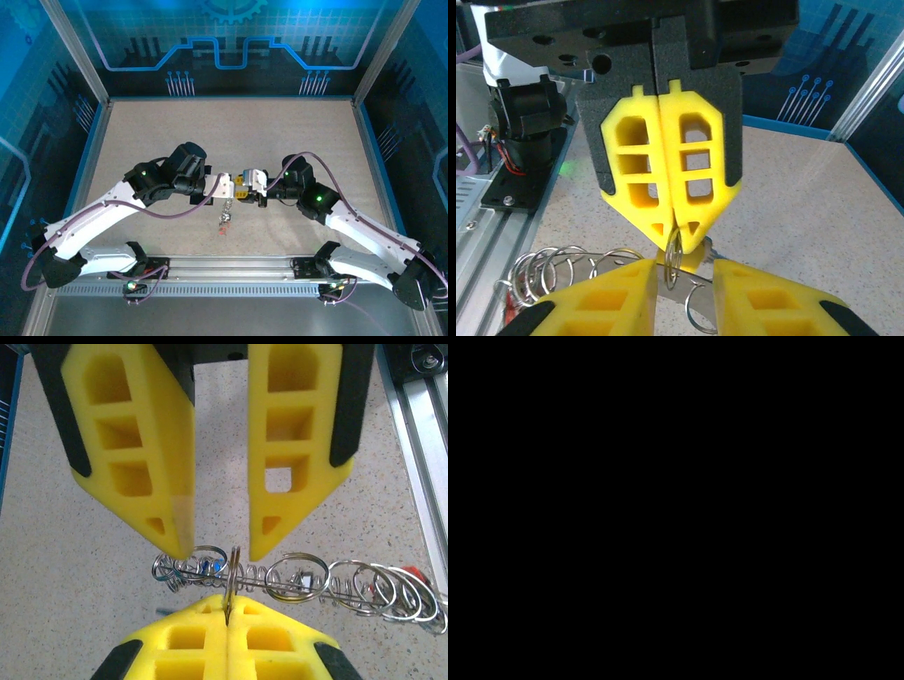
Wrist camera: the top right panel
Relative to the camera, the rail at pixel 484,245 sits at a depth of 33.1 cm.
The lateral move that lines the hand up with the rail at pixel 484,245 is 24.3 cm to the left.
